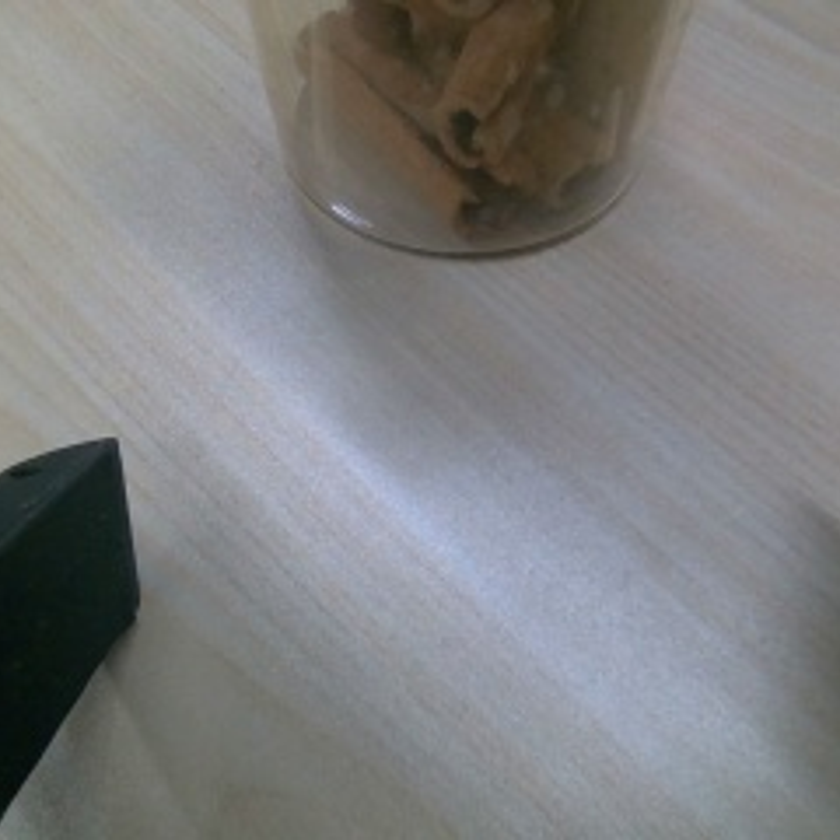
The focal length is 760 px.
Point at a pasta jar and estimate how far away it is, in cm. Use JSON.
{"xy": [463, 106], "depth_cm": 9.8}
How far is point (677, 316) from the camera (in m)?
0.116
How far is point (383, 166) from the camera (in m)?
0.109
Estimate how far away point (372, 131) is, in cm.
10.5
